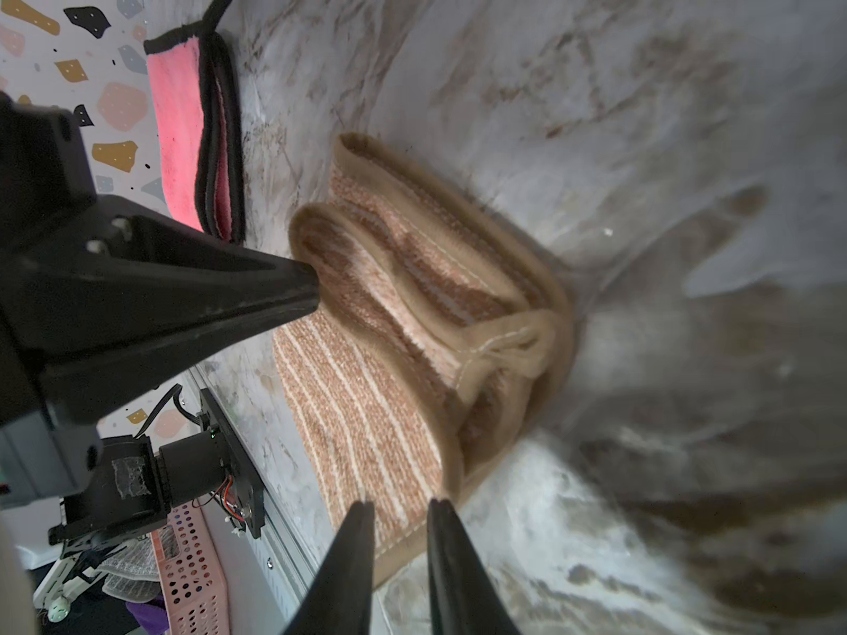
* **side offset from the gripper to the cloth seen at (x=432, y=351):** Right by 0.4 in
* **the cloth seen at (x=432, y=351) forward offset from the fingertips along the gripper's axis:** 1.6 in
* **the cloth seen at (x=432, y=351) offset above or below gripper aim (wrist camera):** Up by 1.0 in
